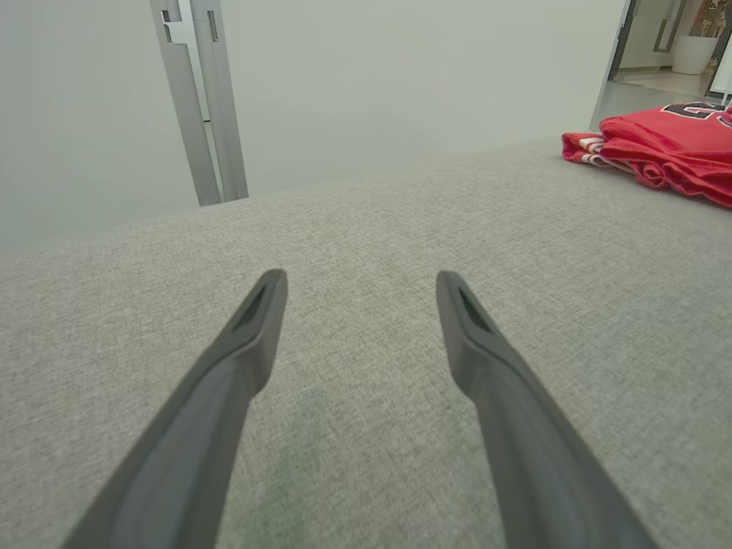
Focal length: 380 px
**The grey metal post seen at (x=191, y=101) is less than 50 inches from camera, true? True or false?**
true

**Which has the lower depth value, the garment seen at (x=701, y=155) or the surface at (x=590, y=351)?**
the surface at (x=590, y=351)

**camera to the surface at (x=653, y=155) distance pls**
12 inches

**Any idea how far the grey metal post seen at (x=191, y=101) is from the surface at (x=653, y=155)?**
21 inches

